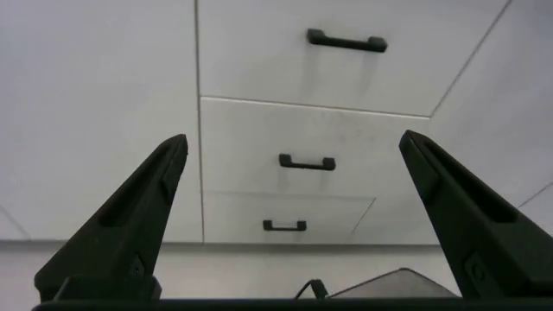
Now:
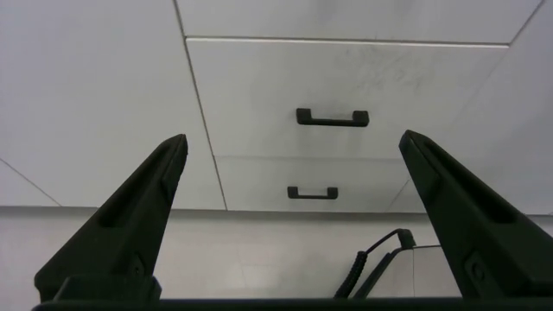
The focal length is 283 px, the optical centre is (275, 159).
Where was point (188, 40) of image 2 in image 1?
[202, 98]
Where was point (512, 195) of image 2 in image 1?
hidden
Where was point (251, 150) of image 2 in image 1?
[237, 187]
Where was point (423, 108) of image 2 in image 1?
[375, 158]
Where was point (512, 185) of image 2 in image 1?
hidden
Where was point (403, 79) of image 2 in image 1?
[360, 137]
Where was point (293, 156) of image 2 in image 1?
[272, 193]
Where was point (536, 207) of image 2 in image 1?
hidden
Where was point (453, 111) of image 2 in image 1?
[396, 161]
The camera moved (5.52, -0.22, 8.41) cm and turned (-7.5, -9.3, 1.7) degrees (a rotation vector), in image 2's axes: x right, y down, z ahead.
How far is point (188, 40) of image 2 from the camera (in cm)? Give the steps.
Match in image 1: (202, 98)
Lens distortion: small
With the camera's turn undone = (202, 98) rotated by (7.5, 9.3, -1.7) degrees = (245, 62)
Parallax in x = 245 - 188 = 57 px
Pixels from centre = 245 - 275 = -30 px
Depth = (focal length * move right - pixels from centre * move ahead) / parallax = (283 * 5.52 - (-30) * 8.41) / 57 = (1562.16 - (-252.3)) / 57 = 1814.46 / 57 = 31.8 cm
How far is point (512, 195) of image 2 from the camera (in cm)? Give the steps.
Match in image 1: hidden, so can't triangulate
Depth by eye ≈ 55.6 cm
